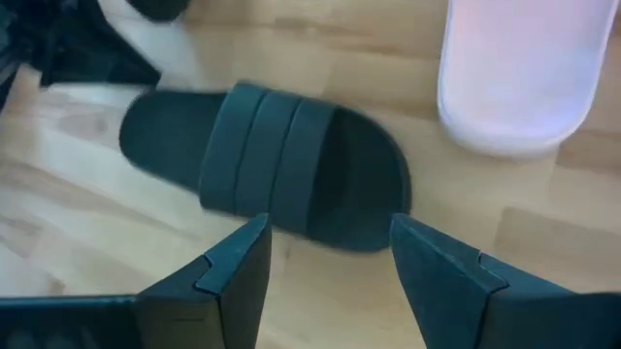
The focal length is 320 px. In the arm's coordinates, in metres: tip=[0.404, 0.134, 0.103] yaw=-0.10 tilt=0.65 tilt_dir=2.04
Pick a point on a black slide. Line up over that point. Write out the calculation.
Black slide: pixel (273, 151)
Where the gripper would land: (389, 230)
Offset right in the image ≈ -0.058 m
Offset up in the image ≈ 0.046 m
Image right, in the arm's axes = (cos(yaw), sin(yaw)) = (cos(-0.10), sin(-0.10)) = (0.995, -0.100)
Image up, in the arm's axes = (-sin(yaw), cos(yaw)) = (0.100, 0.995)
Move = offset right × image right + offset up × image up = -0.058 × (0.995, -0.100) + 0.046 × (0.100, 0.995) = (-0.053, 0.052) m
New position = tip + move = (0.404, 0.134) + (-0.053, 0.052) = (0.351, 0.186) m
Distance to move = √((-0.053)² + 0.052²) = 0.074 m
Lined up before the move (within 0.02 m)? 0.074 ≥ 0.02, so no
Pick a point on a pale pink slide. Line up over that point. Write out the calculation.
Pale pink slide: pixel (525, 48)
Where the gripper would land: (389, 230)
Offset right in the image ≈ 0.085 m
Offset up in the image ≈ 0.104 m
Image right, in the arm's axes = (cos(yaw), sin(yaw)) = (cos(-0.10), sin(-0.10)) = (0.995, -0.100)
Image up, in the arm's axes = (-sin(yaw), cos(yaw)) = (0.100, 0.995)
Move = offset right × image right + offset up × image up = 0.085 × (0.995, -0.100) + 0.104 × (0.100, 0.995) = (0.095, 0.095) m
New position = tip + move = (0.404, 0.134) + (0.095, 0.095) = (0.499, 0.229) m
Distance to move = √(0.095² + 0.095²) = 0.134 m
Lined up before the move (within 0.02 m)? 0.134 ≥ 0.02, so no
